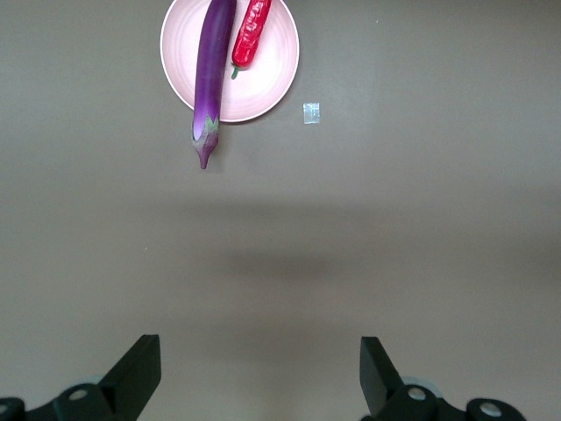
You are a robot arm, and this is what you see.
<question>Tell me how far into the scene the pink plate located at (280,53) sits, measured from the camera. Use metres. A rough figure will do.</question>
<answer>0.50 m</answer>
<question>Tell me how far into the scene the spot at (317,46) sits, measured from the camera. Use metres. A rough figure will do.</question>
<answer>0.50 m</answer>
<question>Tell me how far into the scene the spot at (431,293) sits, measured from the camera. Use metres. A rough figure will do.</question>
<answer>0.57 m</answer>
